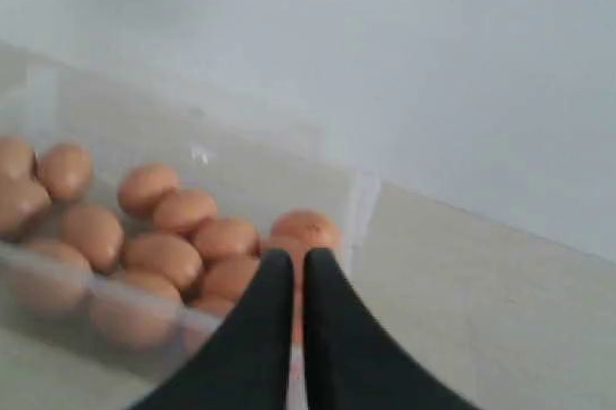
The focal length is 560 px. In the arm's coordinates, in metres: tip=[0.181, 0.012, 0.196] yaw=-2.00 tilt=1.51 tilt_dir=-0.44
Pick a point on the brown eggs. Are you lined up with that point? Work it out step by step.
Brown eggs: at (183, 213)
Spot straight below the gripper: below the picture
Offset right in the picture ≈ -0.049 m
Offset up in the picture ≈ 0.278 m
Picture right, in the arm's axes = (cos(yaw), sin(yaw)) = (cos(-2.00), sin(-2.00)) = (-0.416, -0.909)
Picture up, in the arm's axes = (-sin(yaw), cos(yaw)) = (0.909, -0.416)
Move = offset right × picture right + offset up × picture up = -0.049 × (-0.416, -0.909) + 0.278 × (0.909, -0.416) = (0.273, -0.071) m
Target = tip + move = (0.181, 0.012) + (0.273, -0.071) = (0.454, -0.059) m
Length of the move = √(0.273² + (-0.071)²) = 0.282 m
Lined up (within 0.02 m)? 0.282 ≥ 0.02, so no
